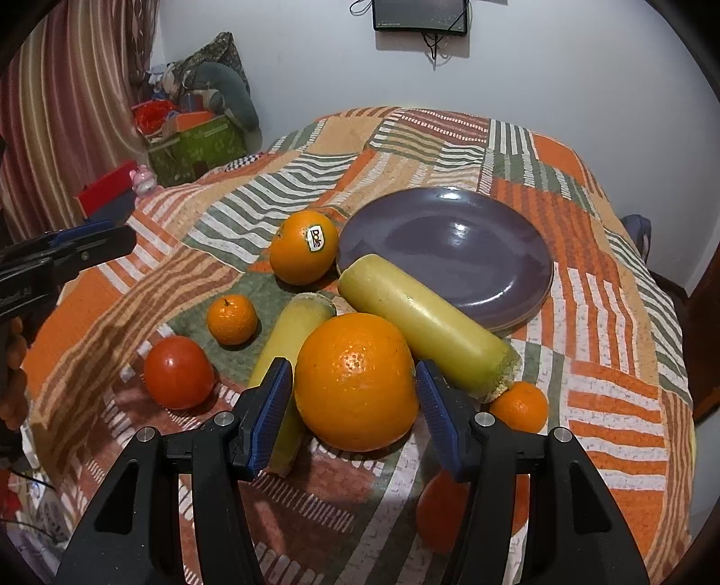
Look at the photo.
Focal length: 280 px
Depth-wise, point x=310, y=74 exceeds point x=477, y=118 by 56.6 centimetres.
Measured point to point, point x=310, y=74 and point x=321, y=207 are 127.7 centimetres apart.
The image puts point x=145, y=242 at a depth of 28.1 centimetres.
Point x=368, y=528 lies at roughly 9.7 centimetres from the camera.
Taking depth into account, point x=370, y=222 and point x=252, y=285 are 12.9 centimetres apart.
From the camera's viewpoint, the farther of point x=321, y=207 and point x=370, y=222 is point x=321, y=207.
The estimated depth of point x=252, y=285 from the camera is 23.4 centimetres.
